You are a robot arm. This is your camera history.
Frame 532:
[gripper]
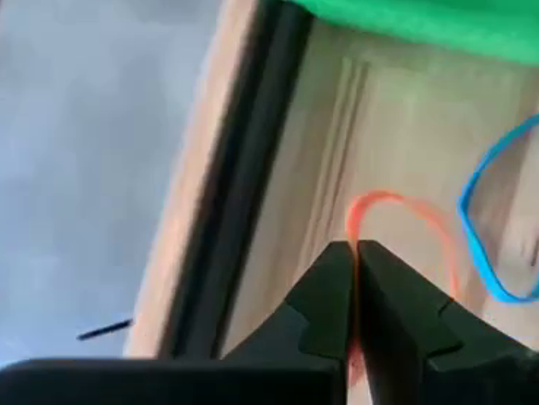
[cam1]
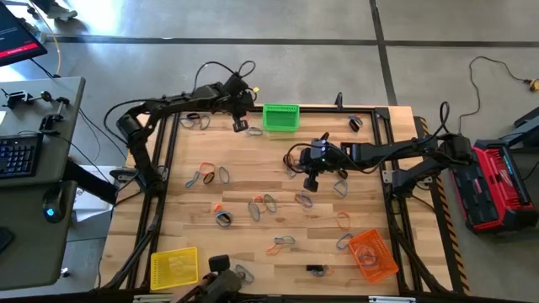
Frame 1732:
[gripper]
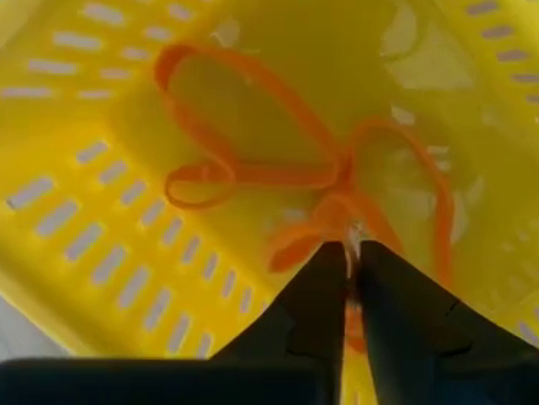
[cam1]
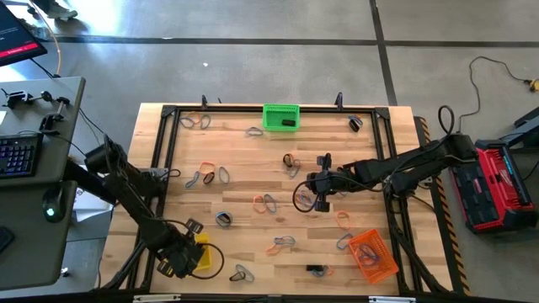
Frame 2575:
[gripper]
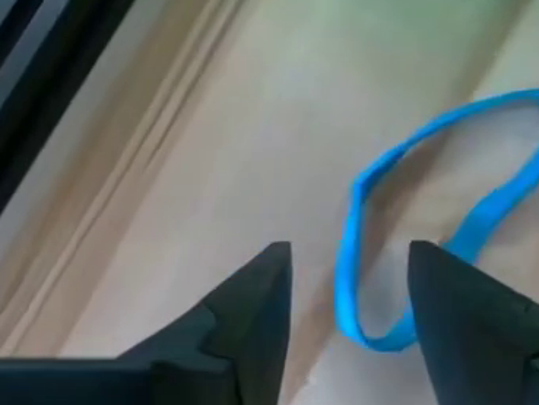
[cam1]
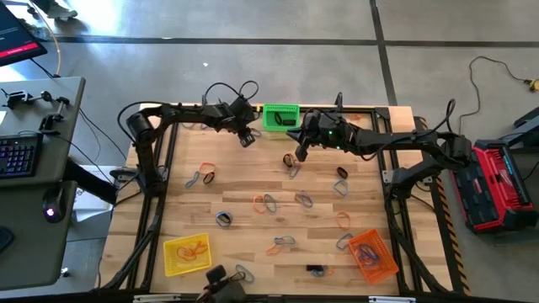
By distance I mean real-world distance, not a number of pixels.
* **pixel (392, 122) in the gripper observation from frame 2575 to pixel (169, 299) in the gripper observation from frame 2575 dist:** 73 millimetres
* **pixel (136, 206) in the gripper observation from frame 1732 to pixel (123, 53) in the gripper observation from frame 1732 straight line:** 37 millimetres
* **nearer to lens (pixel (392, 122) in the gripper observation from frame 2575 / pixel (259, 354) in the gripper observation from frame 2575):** Pixel (259, 354) in the gripper observation from frame 2575
